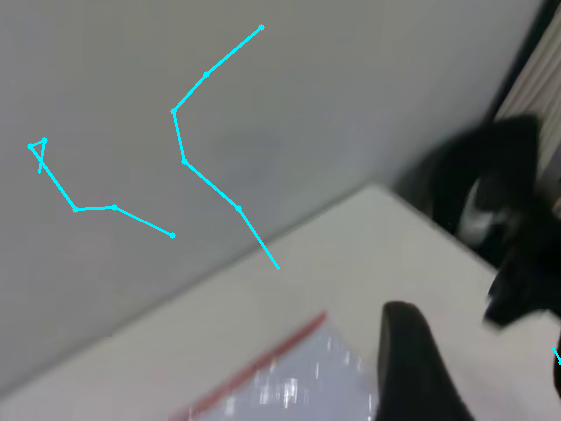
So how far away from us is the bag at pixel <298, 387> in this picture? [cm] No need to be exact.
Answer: around 82 centimetres
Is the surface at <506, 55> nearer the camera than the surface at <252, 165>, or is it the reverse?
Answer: the surface at <252, 165>
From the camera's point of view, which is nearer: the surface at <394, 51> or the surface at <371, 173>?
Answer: the surface at <394, 51>
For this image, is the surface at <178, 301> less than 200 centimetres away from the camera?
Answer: yes
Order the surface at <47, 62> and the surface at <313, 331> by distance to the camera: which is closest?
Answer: the surface at <47, 62>
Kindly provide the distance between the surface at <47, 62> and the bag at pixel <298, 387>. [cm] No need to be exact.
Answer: around 57 centimetres
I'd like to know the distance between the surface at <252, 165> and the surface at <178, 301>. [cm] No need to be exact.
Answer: around 27 centimetres
